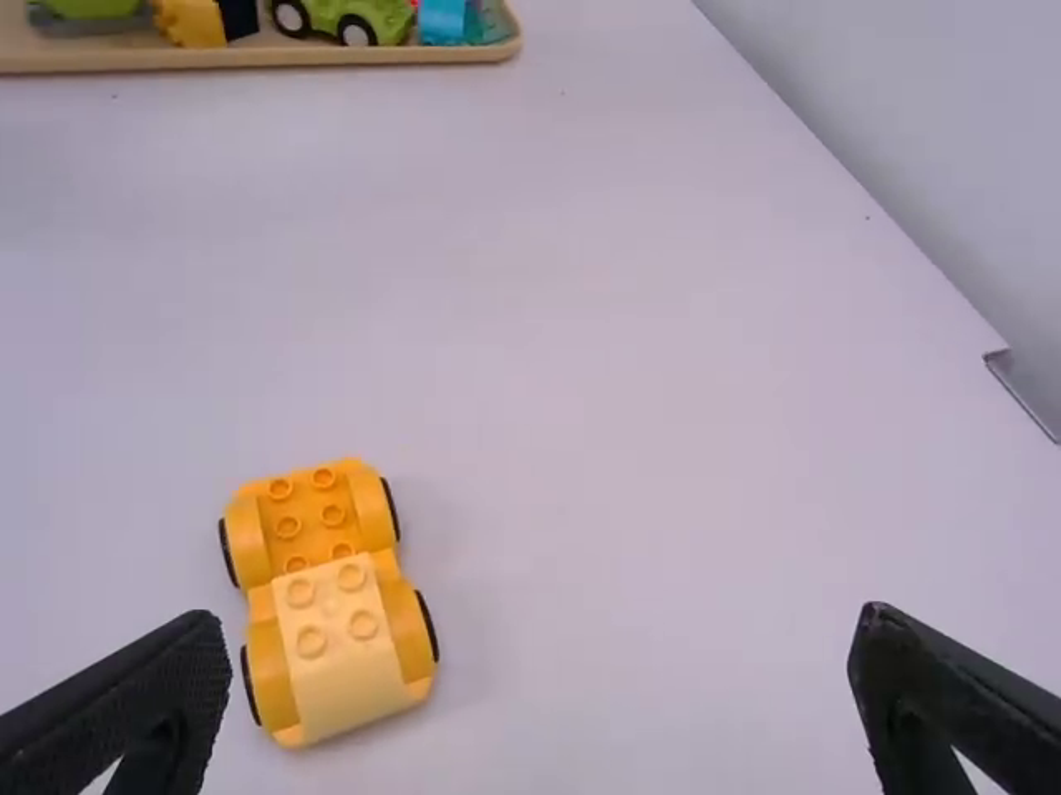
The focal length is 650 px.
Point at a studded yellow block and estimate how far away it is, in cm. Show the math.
Position in the image: (340, 653)
Edge pixels: (244, 675), (430, 620)
Span in pixels = sqrt((430 - 244)^2 + (675 - 620)^2) = 194 px
True span: about 5.9 cm
Depth = focal length * true span / span in pixels = 650 * 5.9 / 194 = 19.8 cm
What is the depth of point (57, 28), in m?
0.41
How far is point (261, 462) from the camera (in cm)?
27.1
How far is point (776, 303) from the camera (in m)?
0.38
